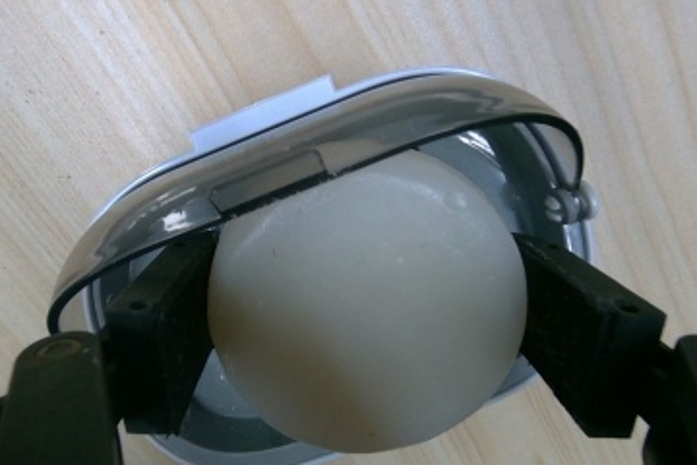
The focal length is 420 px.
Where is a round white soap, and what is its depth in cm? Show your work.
Position in the image: (366, 279)
Opposite edges: (224, 370), (518, 255)
Size in the image = sqrt((518 - 224)^2 + (370 - 255)^2) = 316 px
Physical size: about 6.2 cm
Depth = focal length * physical size / size in the image = 420 * 6.2 / 316 = 8.2 cm
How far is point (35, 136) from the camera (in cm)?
13.7
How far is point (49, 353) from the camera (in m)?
0.06
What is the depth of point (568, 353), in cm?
7.6
